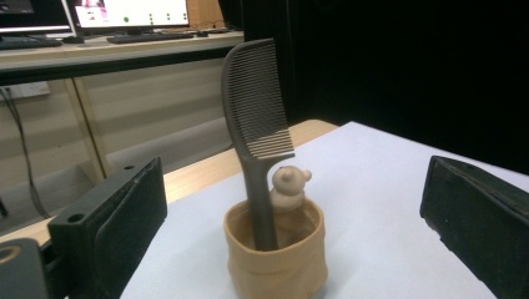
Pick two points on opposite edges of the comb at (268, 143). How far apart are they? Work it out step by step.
True size ≈ 4.5 cm
Edge pixels: (236, 150), (290, 140)
Size in the image = √((290 - 236)² + (150 - 140)²) = 55 px
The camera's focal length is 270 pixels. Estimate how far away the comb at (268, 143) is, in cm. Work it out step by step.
Depth = focal length · true size / size in the image = 270 · 4.5 / 55 = 22.1 cm
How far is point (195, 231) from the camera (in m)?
0.30
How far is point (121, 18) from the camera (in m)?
1.40
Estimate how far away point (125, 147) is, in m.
1.39
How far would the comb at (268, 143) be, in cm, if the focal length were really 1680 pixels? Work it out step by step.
Depth = focal length · true size / size in the image = 1680 · 4.5 / 55 = 137.5 cm
